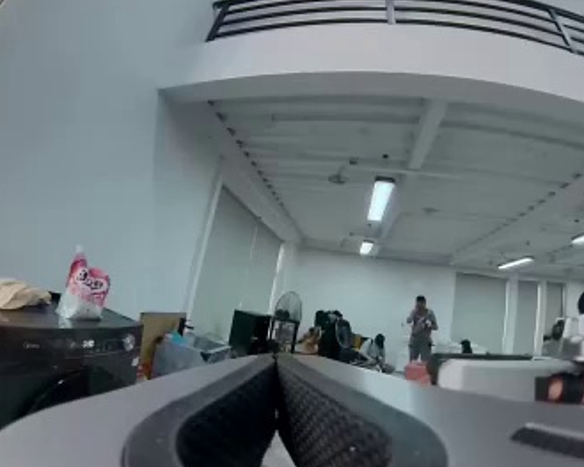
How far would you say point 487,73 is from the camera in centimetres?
123.4

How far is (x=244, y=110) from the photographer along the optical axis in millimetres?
2367

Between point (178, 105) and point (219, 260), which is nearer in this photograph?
point (178, 105)

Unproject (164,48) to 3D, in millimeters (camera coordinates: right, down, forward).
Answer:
(-993, -1468, 1721)

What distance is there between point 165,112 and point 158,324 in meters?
1.805

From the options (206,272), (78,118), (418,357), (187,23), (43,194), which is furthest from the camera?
(418,357)

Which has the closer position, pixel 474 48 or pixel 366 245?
pixel 474 48

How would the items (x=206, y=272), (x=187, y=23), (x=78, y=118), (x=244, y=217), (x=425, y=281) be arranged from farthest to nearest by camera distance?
(x=425, y=281), (x=244, y=217), (x=206, y=272), (x=187, y=23), (x=78, y=118)

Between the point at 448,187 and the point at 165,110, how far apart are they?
10.469ft

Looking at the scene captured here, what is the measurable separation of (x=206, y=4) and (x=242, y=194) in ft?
7.895

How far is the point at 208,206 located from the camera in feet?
9.153

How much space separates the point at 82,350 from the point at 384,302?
6.214 m

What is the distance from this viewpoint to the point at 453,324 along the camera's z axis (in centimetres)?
581.8

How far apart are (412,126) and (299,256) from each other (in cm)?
495.4

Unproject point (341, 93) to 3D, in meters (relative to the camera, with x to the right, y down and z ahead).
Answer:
(0.332, -0.914, 1.616)

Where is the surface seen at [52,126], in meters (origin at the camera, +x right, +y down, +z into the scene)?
(-1.271, -0.571, 1.056)

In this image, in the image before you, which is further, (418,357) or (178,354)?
(418,357)

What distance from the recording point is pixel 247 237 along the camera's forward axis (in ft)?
14.111

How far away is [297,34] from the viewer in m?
1.599

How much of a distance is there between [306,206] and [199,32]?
10.575ft

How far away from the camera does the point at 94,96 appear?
4.172 ft

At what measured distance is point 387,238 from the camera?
5.631m

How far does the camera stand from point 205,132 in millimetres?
2459
